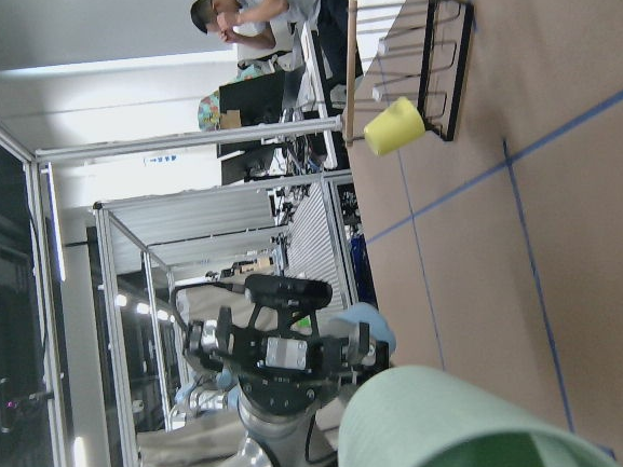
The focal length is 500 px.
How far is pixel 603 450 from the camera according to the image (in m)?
0.642

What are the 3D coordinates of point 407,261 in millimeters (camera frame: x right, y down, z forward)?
(231, 67, 1201)

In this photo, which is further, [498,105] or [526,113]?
[498,105]

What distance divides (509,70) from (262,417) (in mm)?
570

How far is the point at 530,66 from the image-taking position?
0.662 m

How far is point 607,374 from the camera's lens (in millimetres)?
614

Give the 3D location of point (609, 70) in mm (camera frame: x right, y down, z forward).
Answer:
(320, -175, 538)

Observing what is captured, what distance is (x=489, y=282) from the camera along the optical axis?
850 mm

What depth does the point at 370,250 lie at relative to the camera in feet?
4.853

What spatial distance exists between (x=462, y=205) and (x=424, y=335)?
39.9 centimetres

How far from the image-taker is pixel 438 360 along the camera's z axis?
1110 mm

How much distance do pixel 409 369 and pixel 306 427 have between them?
375 millimetres

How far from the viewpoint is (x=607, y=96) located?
0.547 meters

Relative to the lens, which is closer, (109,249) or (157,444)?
(157,444)

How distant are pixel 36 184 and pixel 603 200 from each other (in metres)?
1.358

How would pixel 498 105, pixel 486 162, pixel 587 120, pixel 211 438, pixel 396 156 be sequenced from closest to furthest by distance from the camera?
1. pixel 587 120
2. pixel 498 105
3. pixel 486 162
4. pixel 396 156
5. pixel 211 438

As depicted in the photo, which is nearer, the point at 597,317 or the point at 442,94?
the point at 597,317

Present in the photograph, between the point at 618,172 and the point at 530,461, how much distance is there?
48.0 centimetres

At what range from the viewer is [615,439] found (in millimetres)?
615

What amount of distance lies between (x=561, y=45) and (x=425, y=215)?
501 millimetres

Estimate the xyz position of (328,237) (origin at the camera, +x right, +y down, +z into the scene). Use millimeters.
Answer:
(76, 19, 2200)

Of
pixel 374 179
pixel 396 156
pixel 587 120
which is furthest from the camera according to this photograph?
pixel 374 179

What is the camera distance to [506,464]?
17.8 centimetres
